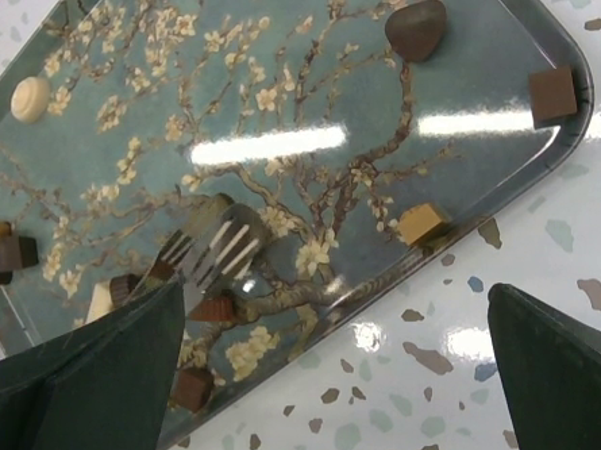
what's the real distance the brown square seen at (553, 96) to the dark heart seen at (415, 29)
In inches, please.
around 3.1 inches
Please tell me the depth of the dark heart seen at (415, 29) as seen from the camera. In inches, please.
around 10.8 inches
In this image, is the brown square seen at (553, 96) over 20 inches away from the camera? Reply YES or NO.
NO
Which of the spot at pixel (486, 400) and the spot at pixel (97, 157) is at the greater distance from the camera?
the spot at pixel (97, 157)
